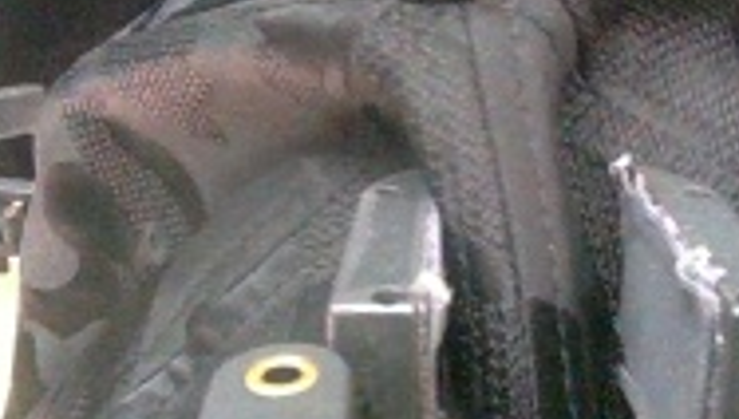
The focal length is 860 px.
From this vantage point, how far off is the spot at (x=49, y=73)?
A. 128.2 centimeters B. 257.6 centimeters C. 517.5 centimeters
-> A.
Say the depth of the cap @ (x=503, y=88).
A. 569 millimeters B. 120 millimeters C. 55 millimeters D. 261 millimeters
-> B.
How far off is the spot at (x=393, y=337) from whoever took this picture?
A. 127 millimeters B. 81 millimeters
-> B.
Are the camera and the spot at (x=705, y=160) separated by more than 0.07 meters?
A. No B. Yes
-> B.
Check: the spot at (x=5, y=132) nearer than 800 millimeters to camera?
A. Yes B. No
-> A.
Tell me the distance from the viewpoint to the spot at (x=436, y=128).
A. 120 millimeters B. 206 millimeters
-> A.
